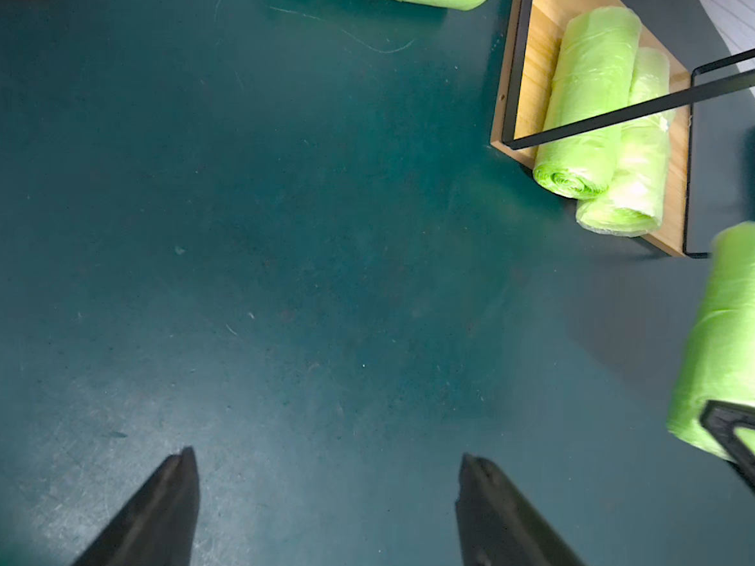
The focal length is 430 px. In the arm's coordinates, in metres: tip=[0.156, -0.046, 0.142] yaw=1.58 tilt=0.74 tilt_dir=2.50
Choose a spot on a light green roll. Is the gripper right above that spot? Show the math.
Light green roll: pixel (575, 163)
Spot straight below the gripper: (198, 372)
Gap right in the image ≈ 0.247 m
Gap up in the image ≈ 0.119 m
Image right, in the arm's axes = (cos(yaw), sin(yaw)) = (cos(1.58), sin(1.58)) = (-0.009, 1.000)
Image up, in the arm's axes = (-sin(yaw), cos(yaw)) = (-1.000, -0.009)
Move = gap right × image right + gap up × image up = 0.247 × (-0.009, 1.000) + 0.119 × (-1.000, -0.009) = (-0.121, 0.246) m
New position = tip + move = (0.156, -0.046) + (-0.121, 0.246) = (0.035, 0.200) m
Length of the move = √((-0.121)² + 0.246²) = 0.274 m
Lined up (within 0.02 m)? 0.274 ≥ 0.02, so no
